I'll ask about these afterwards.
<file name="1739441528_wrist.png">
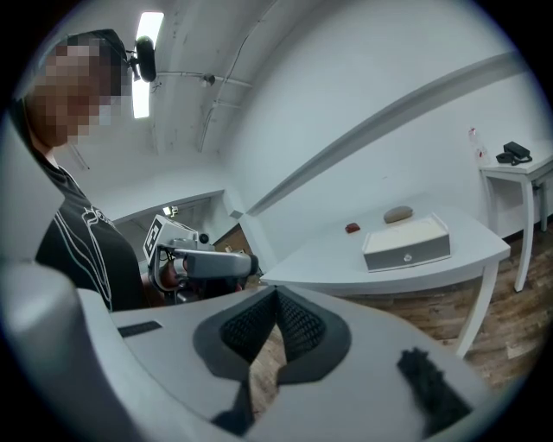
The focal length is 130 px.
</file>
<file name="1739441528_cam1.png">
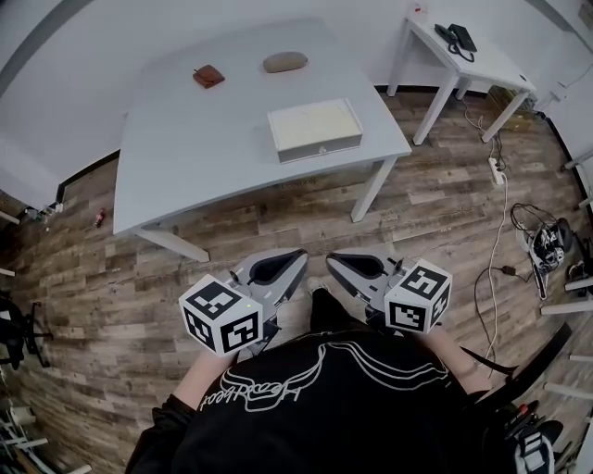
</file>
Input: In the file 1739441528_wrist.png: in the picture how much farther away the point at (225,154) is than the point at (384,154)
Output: 153.6 centimeters
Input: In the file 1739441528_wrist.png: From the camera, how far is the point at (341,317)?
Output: 5.8 centimeters
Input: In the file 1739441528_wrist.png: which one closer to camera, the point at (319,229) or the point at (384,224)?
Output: The point at (384,224)
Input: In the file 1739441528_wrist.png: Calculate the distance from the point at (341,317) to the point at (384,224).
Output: 79.1 centimeters
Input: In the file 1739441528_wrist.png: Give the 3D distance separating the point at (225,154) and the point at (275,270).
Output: 256.8 centimeters
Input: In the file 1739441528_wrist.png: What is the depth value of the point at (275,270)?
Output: 76.2 centimeters
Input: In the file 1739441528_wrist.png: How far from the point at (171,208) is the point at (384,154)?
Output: 476.6 centimeters
